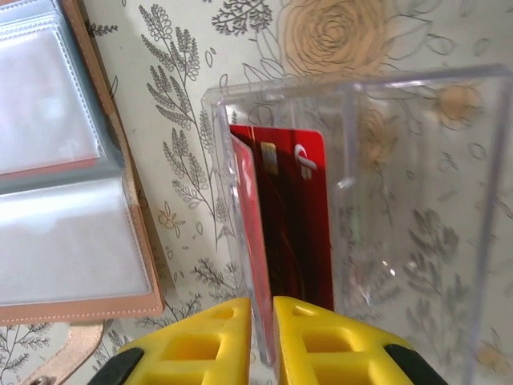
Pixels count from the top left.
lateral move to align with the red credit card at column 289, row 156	0.8 cm to the right
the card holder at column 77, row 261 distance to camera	15.4 cm
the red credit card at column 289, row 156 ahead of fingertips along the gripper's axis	2.3 cm
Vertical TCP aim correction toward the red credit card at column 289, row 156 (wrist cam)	Up
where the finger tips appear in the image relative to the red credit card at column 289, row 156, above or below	Below
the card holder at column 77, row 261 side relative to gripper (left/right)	Left
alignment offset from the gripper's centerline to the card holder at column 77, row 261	9.1 cm to the left, 2.4 cm down
